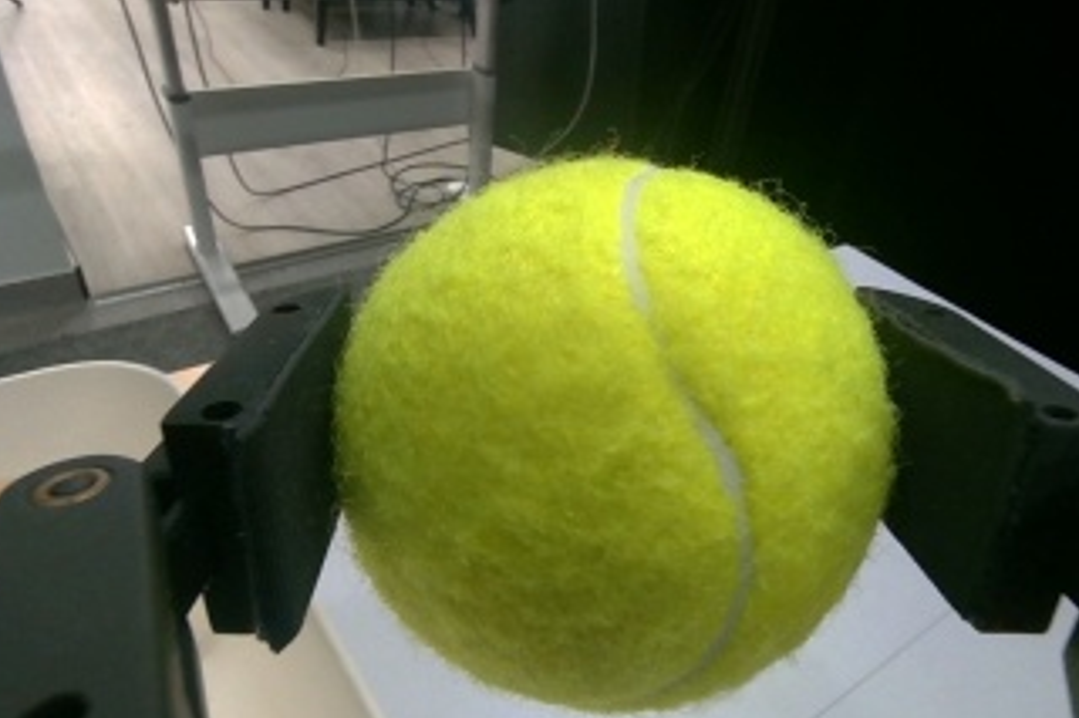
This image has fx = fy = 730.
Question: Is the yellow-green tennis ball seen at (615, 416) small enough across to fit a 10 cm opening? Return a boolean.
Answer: True

